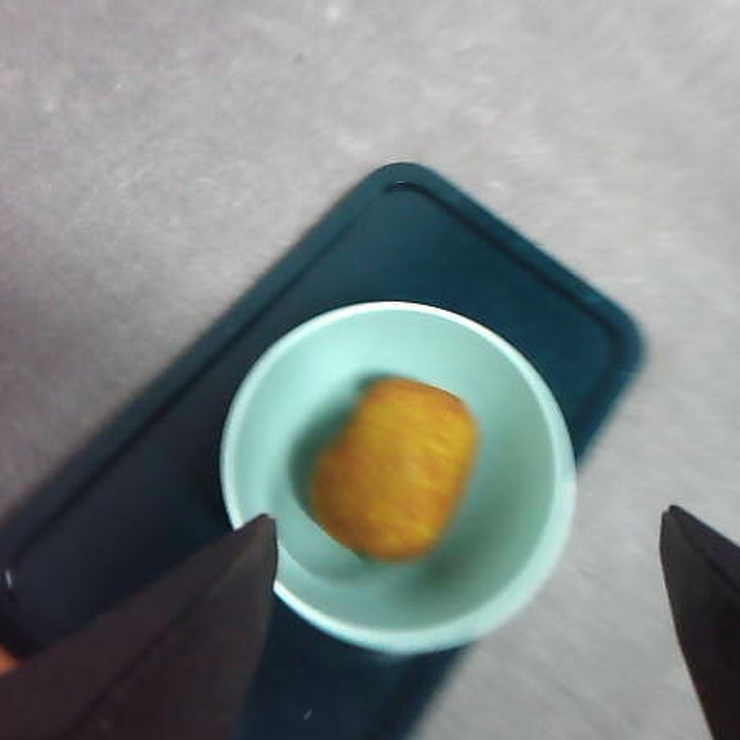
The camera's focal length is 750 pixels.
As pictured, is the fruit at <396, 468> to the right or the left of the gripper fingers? left
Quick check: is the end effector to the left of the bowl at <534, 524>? yes
